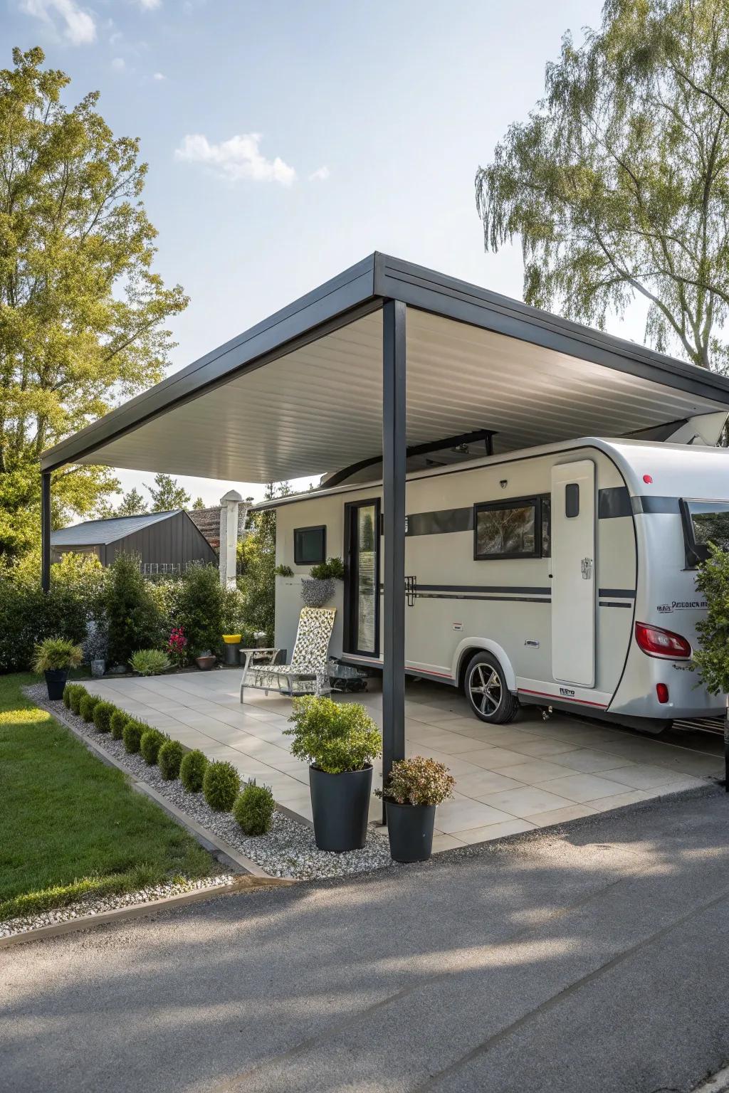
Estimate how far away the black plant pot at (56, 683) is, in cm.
827.3
